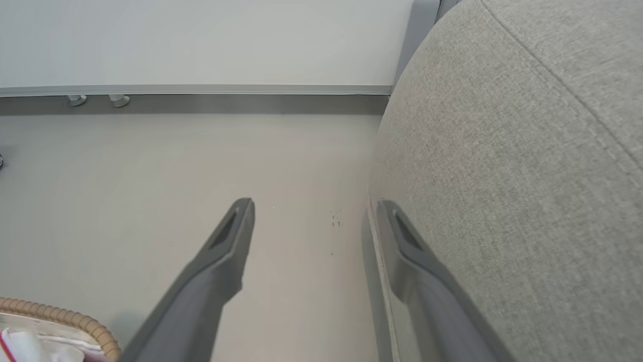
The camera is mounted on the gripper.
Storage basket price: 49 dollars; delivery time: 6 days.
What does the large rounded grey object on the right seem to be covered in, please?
It seems to be covered in a woven grey fabric.

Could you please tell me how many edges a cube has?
A cube has 12 edges.

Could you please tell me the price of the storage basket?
The storage basket costs 49 dollars.

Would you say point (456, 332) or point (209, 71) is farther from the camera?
Point (209, 71)

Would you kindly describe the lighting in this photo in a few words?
Soft, even and fairly muted

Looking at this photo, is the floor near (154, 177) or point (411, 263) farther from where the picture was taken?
The floor near (154, 177)

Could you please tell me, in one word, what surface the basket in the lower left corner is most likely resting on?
Floor

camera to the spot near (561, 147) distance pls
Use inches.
Approx. 5in

